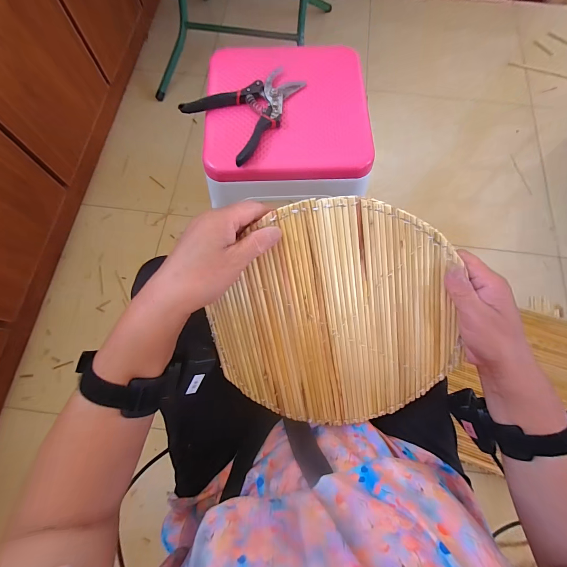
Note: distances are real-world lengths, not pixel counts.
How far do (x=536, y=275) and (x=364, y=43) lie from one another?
3.246ft

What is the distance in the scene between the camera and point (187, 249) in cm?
23.9

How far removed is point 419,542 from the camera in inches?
8.70

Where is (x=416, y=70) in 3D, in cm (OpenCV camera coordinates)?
(47.3, -75.3, 106.5)

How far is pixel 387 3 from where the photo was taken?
113.7cm

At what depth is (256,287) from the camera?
0.31 metres

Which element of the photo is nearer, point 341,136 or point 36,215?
point 341,136

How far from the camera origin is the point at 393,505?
0.843ft

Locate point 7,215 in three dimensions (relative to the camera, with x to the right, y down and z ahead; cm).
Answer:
(-59.2, -14.7, 64.6)

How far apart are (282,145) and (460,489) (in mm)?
512

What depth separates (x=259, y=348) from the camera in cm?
33.5

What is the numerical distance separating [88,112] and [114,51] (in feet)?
0.77

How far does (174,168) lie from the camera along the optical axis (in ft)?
3.06

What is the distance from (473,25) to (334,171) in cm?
114.7

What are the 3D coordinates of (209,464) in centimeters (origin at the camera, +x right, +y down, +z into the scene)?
(-9.2, 22.7, 37.7)

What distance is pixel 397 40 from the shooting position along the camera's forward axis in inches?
43.08

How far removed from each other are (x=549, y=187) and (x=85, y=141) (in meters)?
1.35

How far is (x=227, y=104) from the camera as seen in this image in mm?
470

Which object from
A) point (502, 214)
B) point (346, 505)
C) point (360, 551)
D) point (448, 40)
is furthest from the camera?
point (448, 40)

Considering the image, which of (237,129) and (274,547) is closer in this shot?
(274,547)

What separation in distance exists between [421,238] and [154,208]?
826 millimetres

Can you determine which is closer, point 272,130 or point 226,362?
point 226,362

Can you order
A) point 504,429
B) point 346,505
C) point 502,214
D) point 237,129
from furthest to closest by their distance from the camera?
point 502,214
point 237,129
point 504,429
point 346,505
